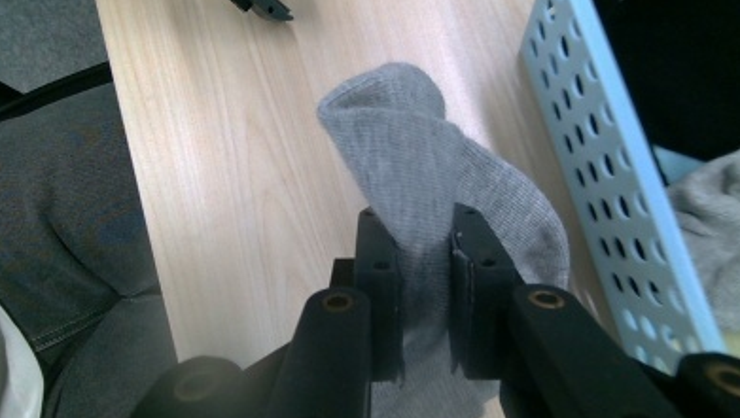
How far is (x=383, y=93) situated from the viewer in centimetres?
10.8

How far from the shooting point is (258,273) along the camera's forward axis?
21.3cm

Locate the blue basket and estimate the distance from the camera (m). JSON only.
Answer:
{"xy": [595, 144], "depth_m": 0.144}

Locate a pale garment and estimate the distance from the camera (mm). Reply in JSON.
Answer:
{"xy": [725, 222], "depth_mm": 158}

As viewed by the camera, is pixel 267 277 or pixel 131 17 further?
pixel 131 17

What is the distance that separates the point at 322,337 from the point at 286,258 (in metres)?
0.153

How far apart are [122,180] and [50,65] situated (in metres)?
1.037

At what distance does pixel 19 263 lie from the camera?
0.316 meters

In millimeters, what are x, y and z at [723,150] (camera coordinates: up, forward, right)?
(26, 176, 155)

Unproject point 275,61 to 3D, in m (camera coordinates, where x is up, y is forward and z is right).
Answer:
(0.079, 0.221, -0.050)

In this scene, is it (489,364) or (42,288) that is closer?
(489,364)

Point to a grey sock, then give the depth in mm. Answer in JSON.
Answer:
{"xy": [422, 165], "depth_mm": 98}

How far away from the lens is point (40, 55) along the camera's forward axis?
3.543 ft

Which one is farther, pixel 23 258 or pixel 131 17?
pixel 23 258

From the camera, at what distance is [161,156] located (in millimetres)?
226

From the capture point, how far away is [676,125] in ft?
0.589

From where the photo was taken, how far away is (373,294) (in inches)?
3.06

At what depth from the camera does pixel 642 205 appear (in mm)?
124

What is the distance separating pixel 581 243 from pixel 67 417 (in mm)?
371
